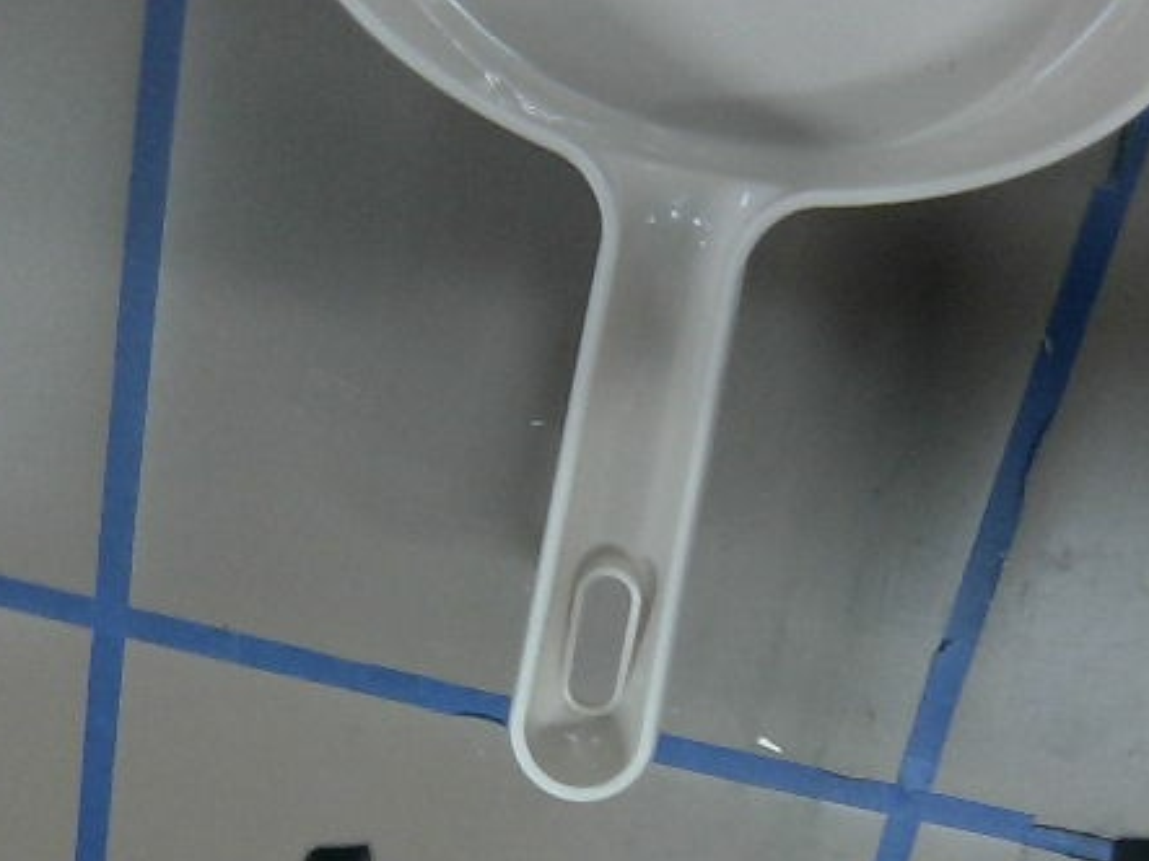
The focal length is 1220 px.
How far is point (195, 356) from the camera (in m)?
0.33
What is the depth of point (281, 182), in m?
0.32
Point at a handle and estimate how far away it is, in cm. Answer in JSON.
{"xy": [678, 229], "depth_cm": 28.2}
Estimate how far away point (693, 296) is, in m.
0.29
